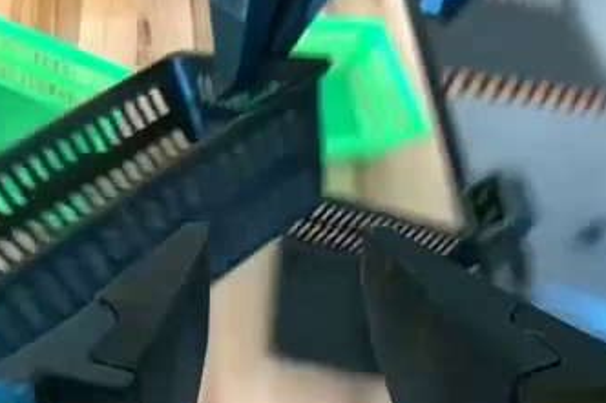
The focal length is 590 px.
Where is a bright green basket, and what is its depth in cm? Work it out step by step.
Position in the image: (375, 119)
Edges: (342, 18), (382, 154)
Span in pixels = sqrt((382 - 342)^2 + (154 - 18)^2) = 142 px
True span ≈ 12.1 cm
Depth = focal length * true span / span in pixels = 590 * 12.1 / 142 = 50.3 cm
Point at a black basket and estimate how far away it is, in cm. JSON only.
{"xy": [322, 321], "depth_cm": 41.1}
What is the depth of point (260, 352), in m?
0.386
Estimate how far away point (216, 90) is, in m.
0.241
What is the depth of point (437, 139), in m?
0.534
